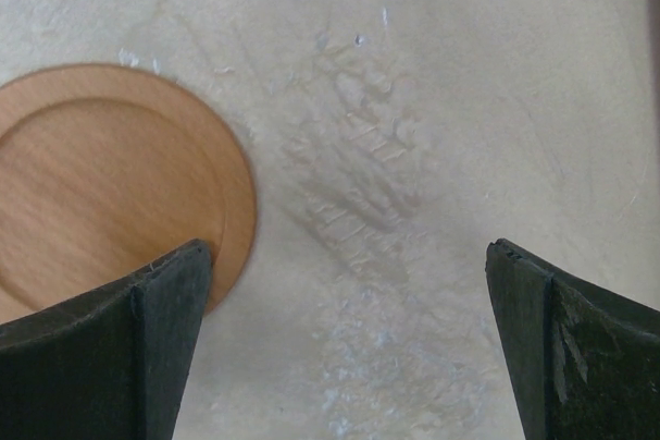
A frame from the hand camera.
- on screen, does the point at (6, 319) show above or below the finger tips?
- below
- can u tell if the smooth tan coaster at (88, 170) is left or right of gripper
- left
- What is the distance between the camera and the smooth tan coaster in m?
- about 0.14 meters
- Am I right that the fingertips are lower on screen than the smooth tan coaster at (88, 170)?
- yes
